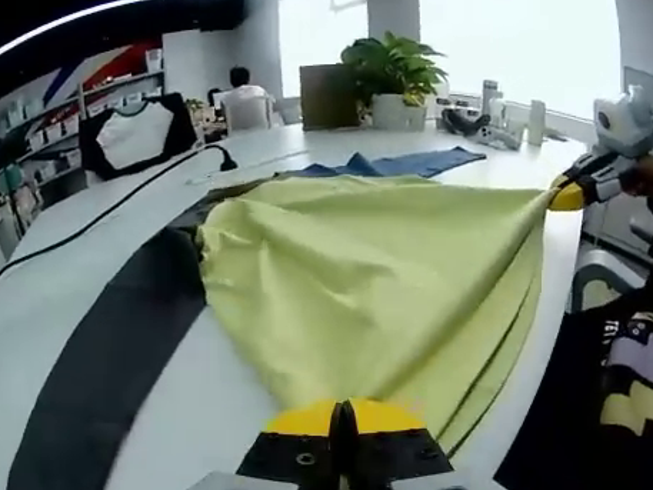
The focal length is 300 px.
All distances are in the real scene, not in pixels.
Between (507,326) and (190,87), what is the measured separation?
17.871ft

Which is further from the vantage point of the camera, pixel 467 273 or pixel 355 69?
pixel 355 69

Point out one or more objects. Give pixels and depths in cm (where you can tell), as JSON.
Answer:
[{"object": "black cable", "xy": [103, 216]}, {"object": "template", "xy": [100, 377], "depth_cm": 14.0}, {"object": "white table", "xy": [36, 299]}, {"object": "yellow-green garment", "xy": [379, 277], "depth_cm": 20.2}, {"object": "potted plant", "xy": [400, 79], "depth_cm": 87.2}]

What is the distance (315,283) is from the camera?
206 millimetres

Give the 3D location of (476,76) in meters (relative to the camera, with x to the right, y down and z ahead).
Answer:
(1.236, -1.468, 2.036)

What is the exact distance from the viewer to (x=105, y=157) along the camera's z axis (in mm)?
843

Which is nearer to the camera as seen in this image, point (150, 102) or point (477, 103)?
point (150, 102)

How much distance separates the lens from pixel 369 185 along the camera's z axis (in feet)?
1.270

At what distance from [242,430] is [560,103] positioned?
102.22 inches

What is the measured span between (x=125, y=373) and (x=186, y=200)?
345 mm

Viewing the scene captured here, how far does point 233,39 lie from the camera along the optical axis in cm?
443.3

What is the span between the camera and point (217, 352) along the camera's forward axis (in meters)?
0.166

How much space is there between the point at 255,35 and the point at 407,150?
4.909 metres

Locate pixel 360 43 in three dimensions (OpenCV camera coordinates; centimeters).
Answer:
(11.2, -74.7, 92.5)

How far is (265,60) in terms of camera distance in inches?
159.63

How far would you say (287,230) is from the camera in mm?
264

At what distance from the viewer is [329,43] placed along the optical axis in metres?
3.099

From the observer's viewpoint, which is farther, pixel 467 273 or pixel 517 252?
pixel 517 252
